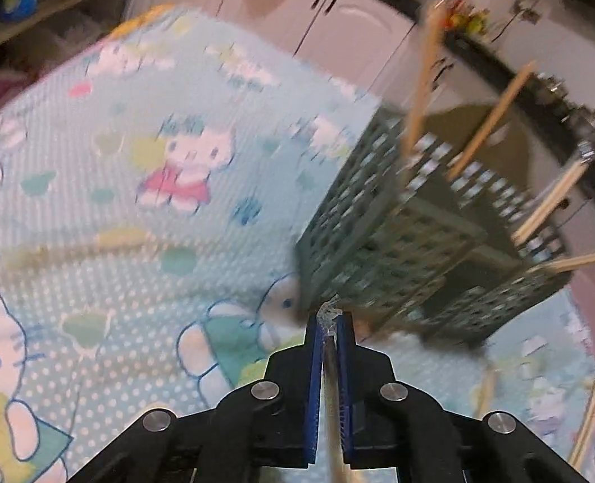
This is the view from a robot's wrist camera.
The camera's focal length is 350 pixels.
point-to-point distance pixel (340, 285)–pixel (260, 172) (centimeters): 13.3
line length pixel (507, 13) to pixel (247, 233) (centimeters): 209.2
pixel (226, 362) depth (centimeters): 17.4
dist pixel (564, 313) to pixel (121, 415) (centimeters): 54.4
pixel (507, 13) vs pixel (260, 172) farther: pixel (507, 13)
pixel (247, 233) distance to camera (centimeters): 23.8
more distant: pixel (564, 313) or pixel (340, 285): pixel (564, 313)
